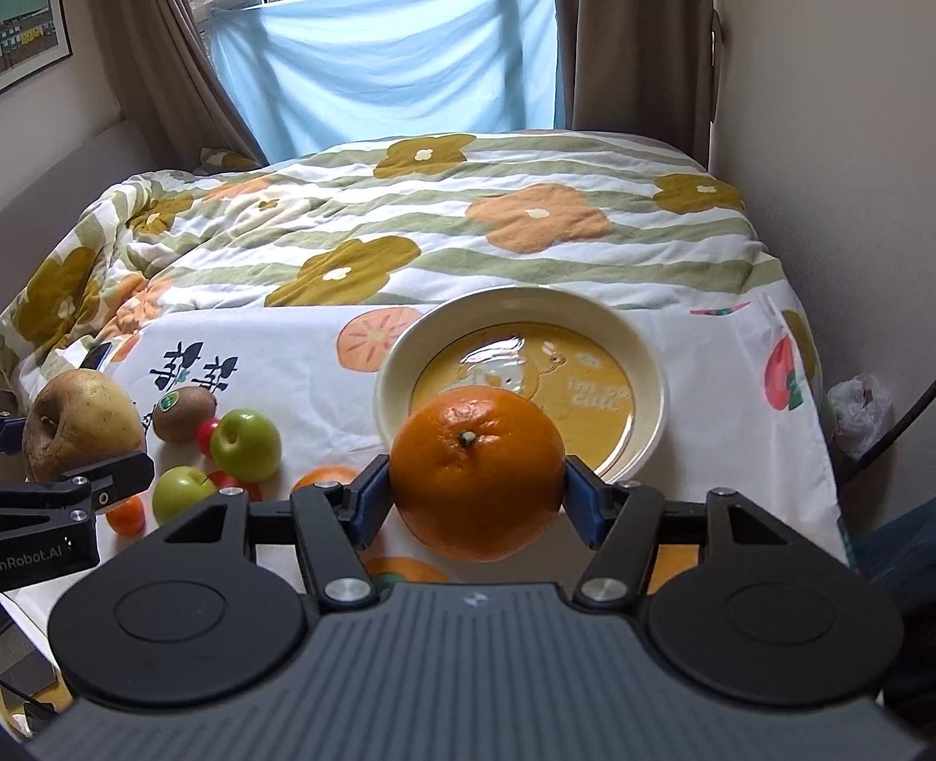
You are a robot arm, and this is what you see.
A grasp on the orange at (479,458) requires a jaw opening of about 1.9 inches.
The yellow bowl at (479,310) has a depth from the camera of 13.9 inches.
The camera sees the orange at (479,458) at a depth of 4.4 inches.
